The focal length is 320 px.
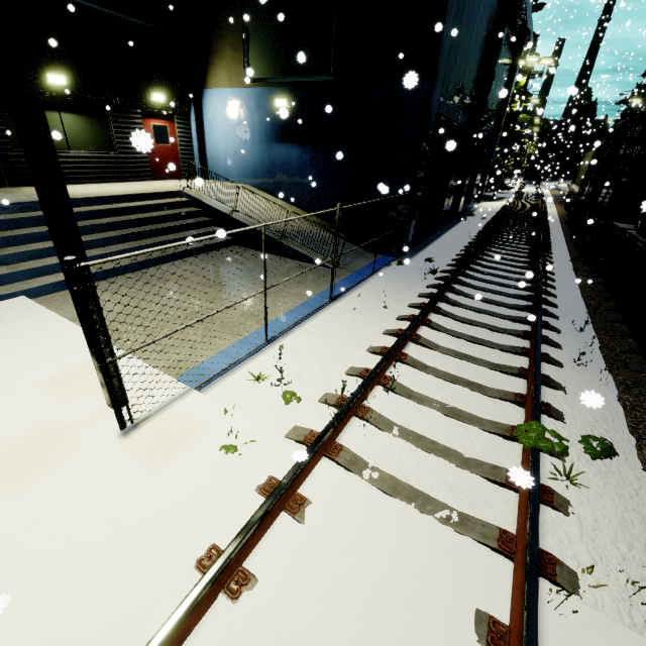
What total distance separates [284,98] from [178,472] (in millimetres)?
12589

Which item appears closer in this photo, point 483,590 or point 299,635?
point 299,635

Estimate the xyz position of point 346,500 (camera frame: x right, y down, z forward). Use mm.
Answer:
(232, 1735, 3164)

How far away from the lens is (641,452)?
13.6ft

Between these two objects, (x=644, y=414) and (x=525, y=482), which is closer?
(x=525, y=482)

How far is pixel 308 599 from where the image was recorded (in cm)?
245

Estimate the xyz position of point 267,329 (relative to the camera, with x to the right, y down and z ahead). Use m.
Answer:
(-1.06, 0.13, 6.24)

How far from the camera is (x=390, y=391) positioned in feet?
14.9

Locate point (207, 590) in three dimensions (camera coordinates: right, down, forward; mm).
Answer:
(-856, 1985, 2393)

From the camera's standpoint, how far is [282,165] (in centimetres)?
1308

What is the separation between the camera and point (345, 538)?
2.84m

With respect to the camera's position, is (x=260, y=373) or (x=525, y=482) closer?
(x=525, y=482)

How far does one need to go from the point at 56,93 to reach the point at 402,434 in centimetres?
1391

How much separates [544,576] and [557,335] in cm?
526

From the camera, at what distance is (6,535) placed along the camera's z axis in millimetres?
2703

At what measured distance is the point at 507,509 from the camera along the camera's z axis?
3213 mm

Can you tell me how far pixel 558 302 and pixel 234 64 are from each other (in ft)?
46.0

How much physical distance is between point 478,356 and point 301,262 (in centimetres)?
595

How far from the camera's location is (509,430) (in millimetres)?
4094

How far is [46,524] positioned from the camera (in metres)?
2.79

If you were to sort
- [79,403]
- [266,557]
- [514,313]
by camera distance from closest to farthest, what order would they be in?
[266,557], [79,403], [514,313]

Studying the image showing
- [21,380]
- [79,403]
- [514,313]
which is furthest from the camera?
[514,313]

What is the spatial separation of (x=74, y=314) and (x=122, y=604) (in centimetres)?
563
